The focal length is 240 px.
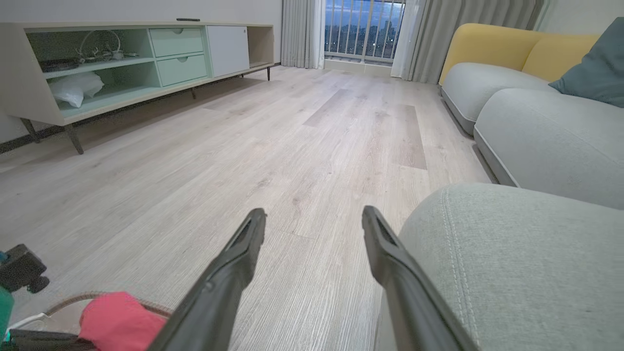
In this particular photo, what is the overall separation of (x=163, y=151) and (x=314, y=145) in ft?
2.341

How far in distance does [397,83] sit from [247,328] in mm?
3016

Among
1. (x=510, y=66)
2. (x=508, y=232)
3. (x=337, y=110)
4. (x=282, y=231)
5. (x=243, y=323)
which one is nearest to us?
(x=508, y=232)

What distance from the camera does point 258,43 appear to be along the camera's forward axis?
2.232 meters

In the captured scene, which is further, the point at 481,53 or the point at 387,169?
the point at 481,53

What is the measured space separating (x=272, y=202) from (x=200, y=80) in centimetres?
115.6

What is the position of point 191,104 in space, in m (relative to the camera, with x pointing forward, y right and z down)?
(1.710, -0.848, -0.502)

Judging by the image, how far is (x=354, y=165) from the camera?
111.2 cm

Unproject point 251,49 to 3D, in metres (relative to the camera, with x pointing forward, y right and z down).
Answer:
(2.204, -0.546, -1.151)

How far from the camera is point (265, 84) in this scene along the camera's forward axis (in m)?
2.402

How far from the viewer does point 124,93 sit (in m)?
1.195

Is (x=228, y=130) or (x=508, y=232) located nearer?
(x=508, y=232)

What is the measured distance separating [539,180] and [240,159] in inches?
42.99

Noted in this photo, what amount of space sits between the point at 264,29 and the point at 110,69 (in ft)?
4.513

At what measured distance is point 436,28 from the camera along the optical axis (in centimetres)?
288.5

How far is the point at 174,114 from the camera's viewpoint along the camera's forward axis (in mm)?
1532

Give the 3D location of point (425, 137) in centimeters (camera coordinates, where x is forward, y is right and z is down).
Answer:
(145.8, 68.7, -22.9)

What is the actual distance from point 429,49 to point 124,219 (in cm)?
347.7

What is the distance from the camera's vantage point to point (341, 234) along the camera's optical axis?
0.738 meters

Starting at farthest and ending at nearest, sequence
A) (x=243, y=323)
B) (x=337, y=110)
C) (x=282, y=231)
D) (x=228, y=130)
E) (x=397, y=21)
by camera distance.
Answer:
(x=397, y=21), (x=337, y=110), (x=228, y=130), (x=282, y=231), (x=243, y=323)

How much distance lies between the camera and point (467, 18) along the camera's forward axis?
9.088 ft

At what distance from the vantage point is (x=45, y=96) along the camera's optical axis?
841 mm

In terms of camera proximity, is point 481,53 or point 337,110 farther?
point 481,53
